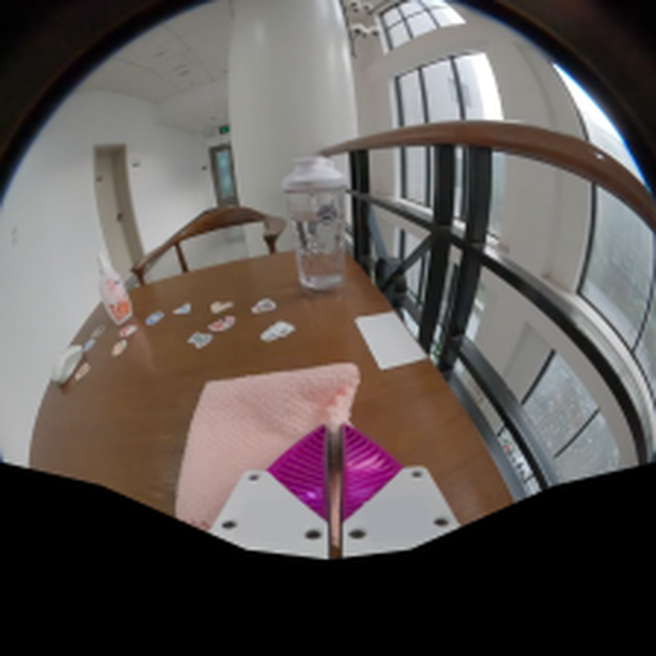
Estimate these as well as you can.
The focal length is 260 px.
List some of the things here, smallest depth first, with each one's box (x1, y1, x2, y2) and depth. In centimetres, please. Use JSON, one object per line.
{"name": "clear plastic bottle", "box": [281, 158, 346, 290], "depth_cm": 29.6}
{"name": "white paper card", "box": [354, 310, 428, 369], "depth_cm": 30.0}
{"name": "small sticker", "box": [187, 334, 214, 348], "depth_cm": 33.0}
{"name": "small sticker", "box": [261, 322, 296, 343], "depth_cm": 34.0}
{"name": "small sticker", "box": [208, 316, 237, 331], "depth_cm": 35.9}
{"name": "small sticker", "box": [252, 299, 275, 313], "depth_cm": 39.0}
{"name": "wooden chair", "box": [132, 208, 287, 284], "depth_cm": 101.3}

